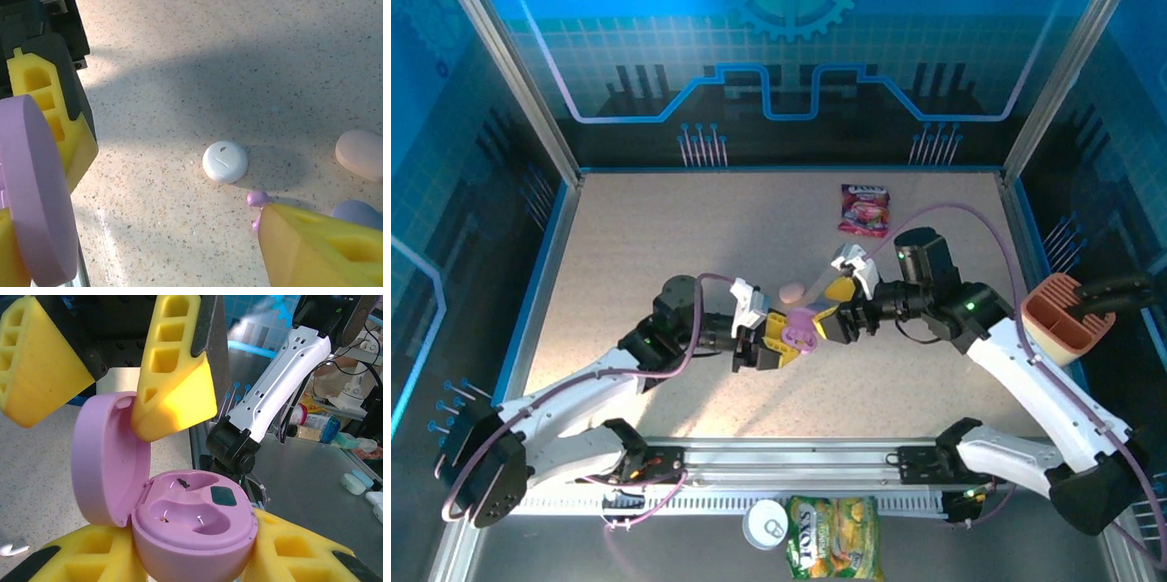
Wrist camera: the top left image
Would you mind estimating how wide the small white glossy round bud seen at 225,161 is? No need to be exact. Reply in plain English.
It measures about 2 in.
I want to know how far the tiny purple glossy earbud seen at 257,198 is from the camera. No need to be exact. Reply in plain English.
It's about 13 in away.
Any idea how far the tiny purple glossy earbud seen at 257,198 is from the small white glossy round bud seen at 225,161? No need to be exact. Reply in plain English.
Approximately 2 in.
